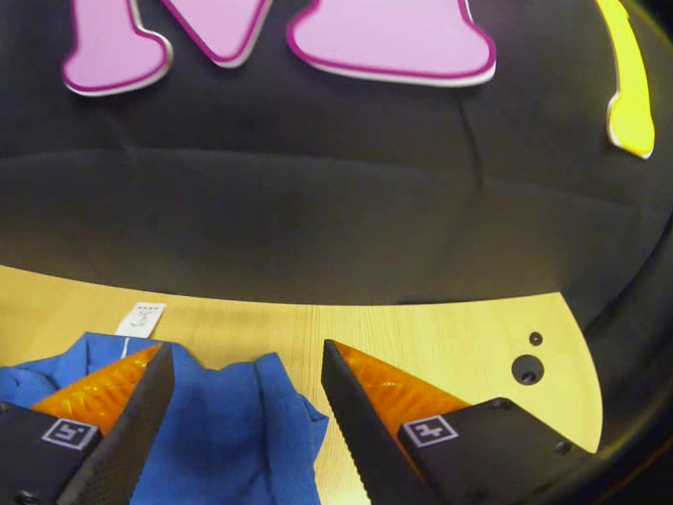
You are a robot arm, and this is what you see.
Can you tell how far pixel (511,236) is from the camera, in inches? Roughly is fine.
14 in
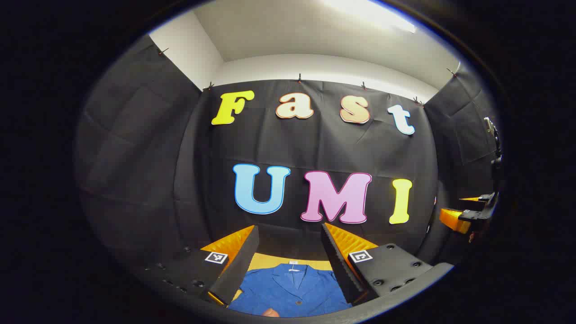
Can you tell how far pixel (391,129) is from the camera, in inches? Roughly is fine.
25 in
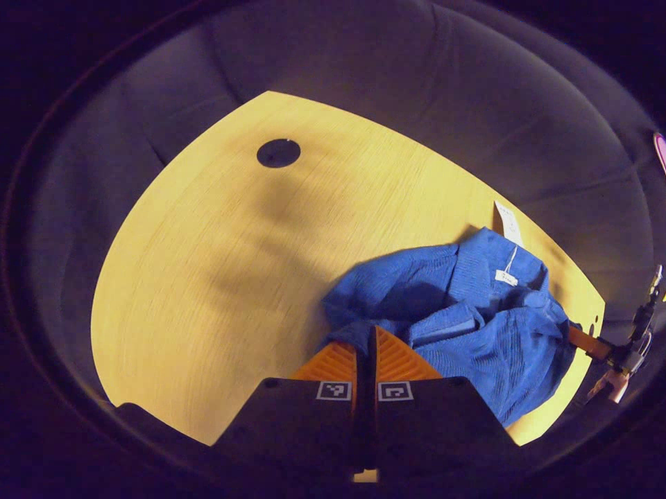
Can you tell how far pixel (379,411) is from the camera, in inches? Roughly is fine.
2 in
